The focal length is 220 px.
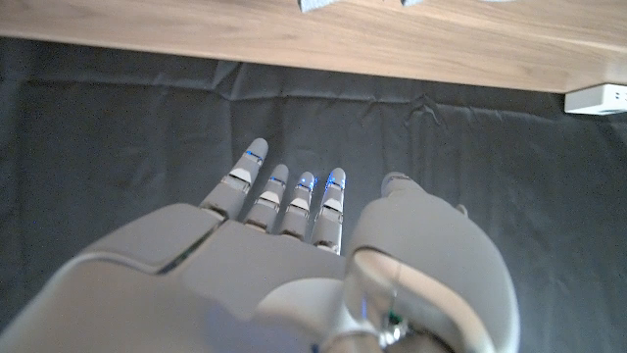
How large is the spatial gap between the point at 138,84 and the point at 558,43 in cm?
64.4

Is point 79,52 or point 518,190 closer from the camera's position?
point 79,52

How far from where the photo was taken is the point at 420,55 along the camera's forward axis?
0.36 meters

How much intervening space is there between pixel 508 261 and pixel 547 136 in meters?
0.29

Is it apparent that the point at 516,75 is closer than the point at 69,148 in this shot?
No

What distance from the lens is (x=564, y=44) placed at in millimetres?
328

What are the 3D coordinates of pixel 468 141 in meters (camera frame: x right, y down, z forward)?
(0.348, -0.081, 0.475)

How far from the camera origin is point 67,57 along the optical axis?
32.1cm

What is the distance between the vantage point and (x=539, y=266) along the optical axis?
53.1cm

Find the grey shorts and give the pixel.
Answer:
(318, 5)

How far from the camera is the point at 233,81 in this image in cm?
37.0

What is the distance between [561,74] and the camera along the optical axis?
0.43 meters

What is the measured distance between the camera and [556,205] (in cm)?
53.8

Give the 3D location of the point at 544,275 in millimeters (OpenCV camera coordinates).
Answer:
(579, 212, 535)

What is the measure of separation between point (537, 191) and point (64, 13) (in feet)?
2.97

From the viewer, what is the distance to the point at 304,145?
398mm

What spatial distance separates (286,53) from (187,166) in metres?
0.23
